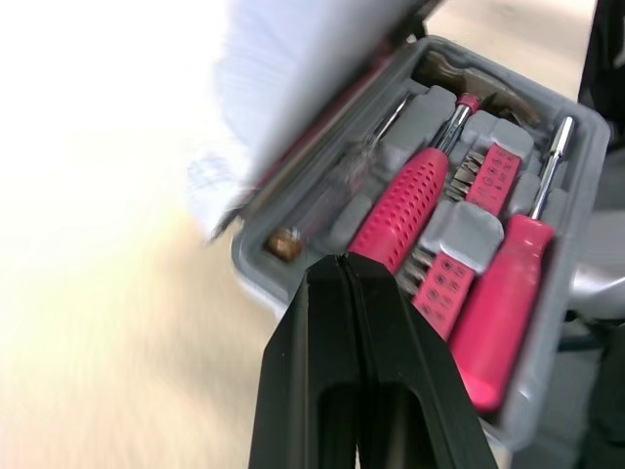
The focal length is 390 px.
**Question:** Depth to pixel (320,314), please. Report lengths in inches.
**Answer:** It's about 2.6 in away.

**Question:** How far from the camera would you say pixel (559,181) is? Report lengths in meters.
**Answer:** The camera is 0.202 m from pixel (559,181).

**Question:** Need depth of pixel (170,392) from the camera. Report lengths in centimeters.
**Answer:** I'd say 13.7 cm.

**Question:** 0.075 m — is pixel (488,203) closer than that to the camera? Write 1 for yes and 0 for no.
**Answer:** 0

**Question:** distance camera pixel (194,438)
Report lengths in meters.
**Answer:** Somewhere near 0.131 m.

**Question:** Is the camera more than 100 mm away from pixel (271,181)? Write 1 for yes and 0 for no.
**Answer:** 1

